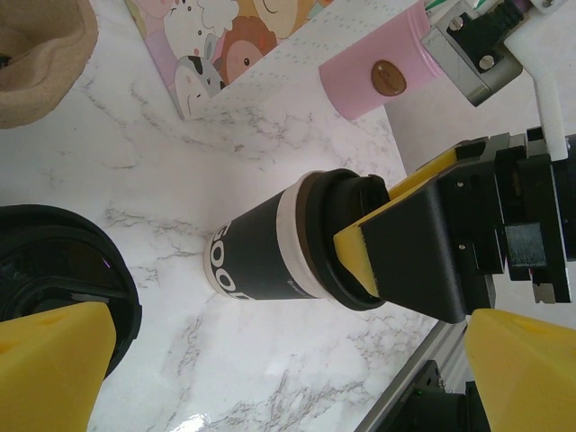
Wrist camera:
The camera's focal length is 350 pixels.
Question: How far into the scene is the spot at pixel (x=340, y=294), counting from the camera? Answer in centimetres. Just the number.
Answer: 19.6

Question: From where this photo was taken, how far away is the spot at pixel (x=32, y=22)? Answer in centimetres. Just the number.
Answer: 19.4

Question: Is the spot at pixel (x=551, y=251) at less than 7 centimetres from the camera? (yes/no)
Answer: No

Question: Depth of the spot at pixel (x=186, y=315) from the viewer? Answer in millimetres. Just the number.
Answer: 257

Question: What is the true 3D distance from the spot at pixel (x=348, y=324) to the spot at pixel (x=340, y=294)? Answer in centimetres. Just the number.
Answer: 22.6

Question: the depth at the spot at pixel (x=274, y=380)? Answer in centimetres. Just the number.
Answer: 30.2

